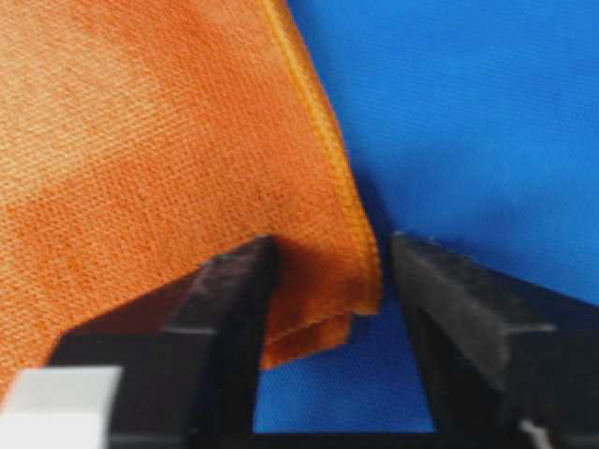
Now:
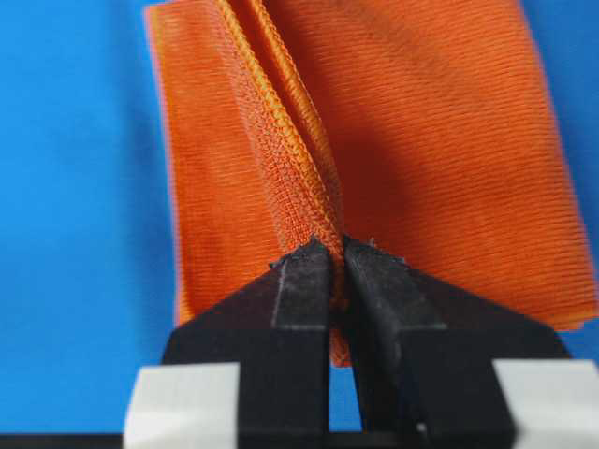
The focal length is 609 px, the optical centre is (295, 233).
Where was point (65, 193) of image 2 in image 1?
out of view
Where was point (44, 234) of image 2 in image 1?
out of view
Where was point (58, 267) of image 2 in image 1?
out of view
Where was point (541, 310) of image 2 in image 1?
out of view
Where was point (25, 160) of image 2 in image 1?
out of view
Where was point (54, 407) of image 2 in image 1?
out of view
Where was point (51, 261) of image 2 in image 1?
out of view
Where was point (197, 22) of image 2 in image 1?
out of view
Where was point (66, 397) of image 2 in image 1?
out of view
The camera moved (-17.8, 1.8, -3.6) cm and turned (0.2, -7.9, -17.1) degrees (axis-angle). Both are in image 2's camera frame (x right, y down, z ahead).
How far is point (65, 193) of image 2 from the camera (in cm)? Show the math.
Same point in image 1: out of view, so can't triangulate
Depth by eye: about 24.6 cm
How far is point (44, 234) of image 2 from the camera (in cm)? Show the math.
Same point in image 1: out of view, so can't triangulate
Depth by eye: about 24.5 cm
